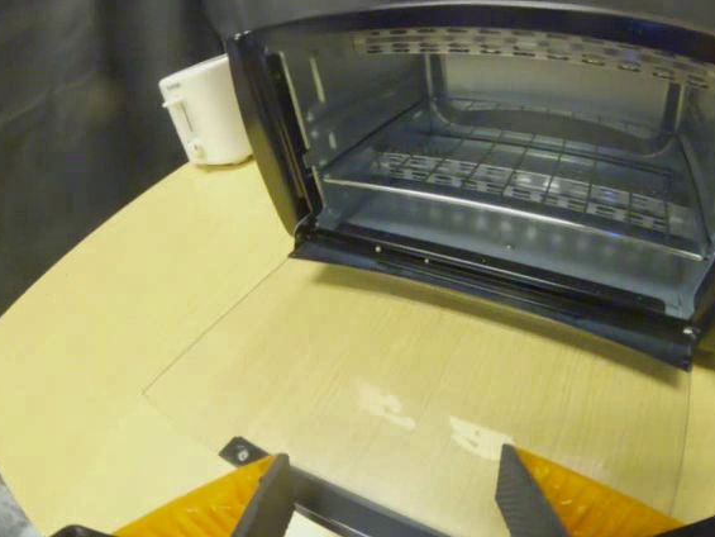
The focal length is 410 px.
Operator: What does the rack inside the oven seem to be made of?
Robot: Metal wire
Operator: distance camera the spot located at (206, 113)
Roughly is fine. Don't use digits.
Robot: forty-four centimetres
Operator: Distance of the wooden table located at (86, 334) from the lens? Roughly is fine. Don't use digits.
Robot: thirty centimetres
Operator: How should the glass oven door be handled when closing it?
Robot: Lift it gently by its handle
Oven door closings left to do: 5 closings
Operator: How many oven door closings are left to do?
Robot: 5 closings
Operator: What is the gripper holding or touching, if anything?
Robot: The gripper's fingers are apart with nothing clearly held between them, though they are near the handle edge of the open oven door.
